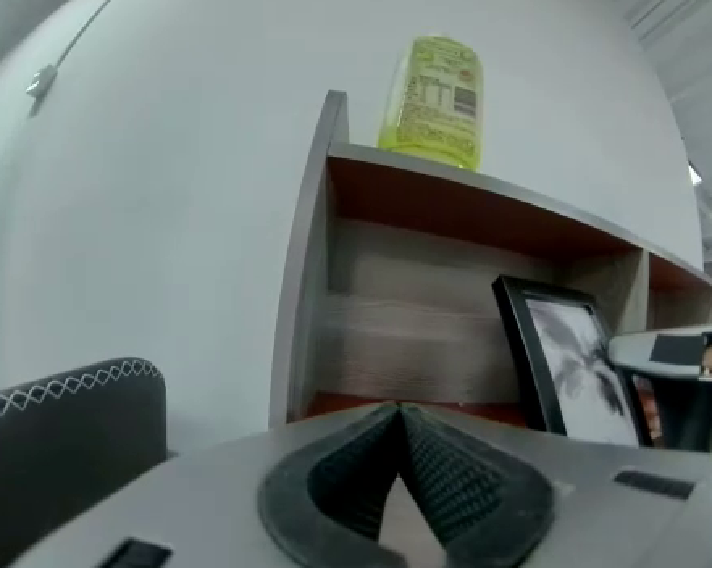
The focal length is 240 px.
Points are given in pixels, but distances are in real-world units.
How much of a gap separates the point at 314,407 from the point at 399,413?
6.29 inches

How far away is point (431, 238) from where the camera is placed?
0.275 metres

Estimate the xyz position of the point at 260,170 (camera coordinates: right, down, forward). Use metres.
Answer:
(-0.120, -0.139, 0.282)

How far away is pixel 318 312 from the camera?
0.742 ft

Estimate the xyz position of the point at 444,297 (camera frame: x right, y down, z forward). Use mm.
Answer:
(103, 16, 272)

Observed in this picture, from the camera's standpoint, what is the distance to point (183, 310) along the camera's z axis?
27.7 cm

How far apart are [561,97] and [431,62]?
14.78 inches

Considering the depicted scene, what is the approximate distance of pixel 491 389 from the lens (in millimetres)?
265

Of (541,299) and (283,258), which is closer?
(541,299)

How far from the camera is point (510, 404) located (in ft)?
0.853

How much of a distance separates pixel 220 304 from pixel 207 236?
0.274 feet

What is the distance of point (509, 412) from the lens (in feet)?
0.788

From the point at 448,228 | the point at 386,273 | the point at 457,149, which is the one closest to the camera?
the point at 457,149

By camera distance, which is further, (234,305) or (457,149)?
(234,305)

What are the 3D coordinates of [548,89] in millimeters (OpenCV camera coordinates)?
(330, -358, 285)

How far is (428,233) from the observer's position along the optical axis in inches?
10.80

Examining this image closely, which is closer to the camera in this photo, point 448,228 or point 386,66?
point 448,228

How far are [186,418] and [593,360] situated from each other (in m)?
0.439

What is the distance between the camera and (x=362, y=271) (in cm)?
27.5

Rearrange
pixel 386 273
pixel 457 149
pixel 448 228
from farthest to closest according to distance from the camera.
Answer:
pixel 386 273, pixel 448 228, pixel 457 149

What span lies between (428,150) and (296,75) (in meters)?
0.290

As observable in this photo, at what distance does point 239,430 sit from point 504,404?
1.107ft

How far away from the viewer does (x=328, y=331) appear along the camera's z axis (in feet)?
0.891
